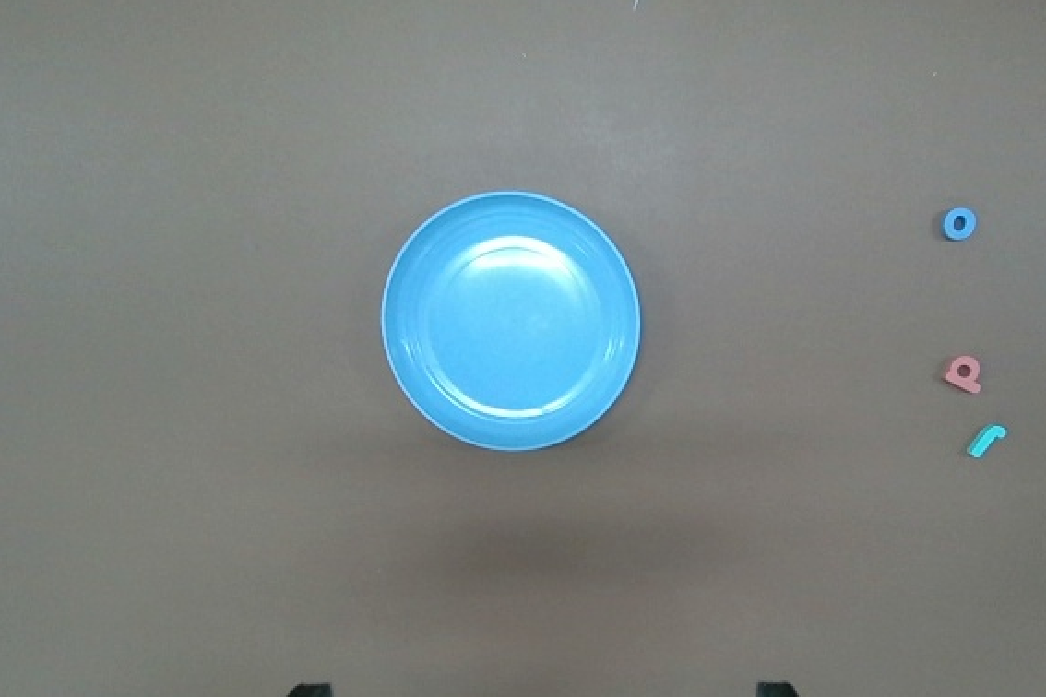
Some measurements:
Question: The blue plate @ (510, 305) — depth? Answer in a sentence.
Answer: Measured from the camera, the blue plate @ (510, 305) is 56.0 centimeters away.

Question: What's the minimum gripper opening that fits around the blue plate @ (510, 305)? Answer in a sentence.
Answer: For the blue plate @ (510, 305), the width is 19.5 centimeters.

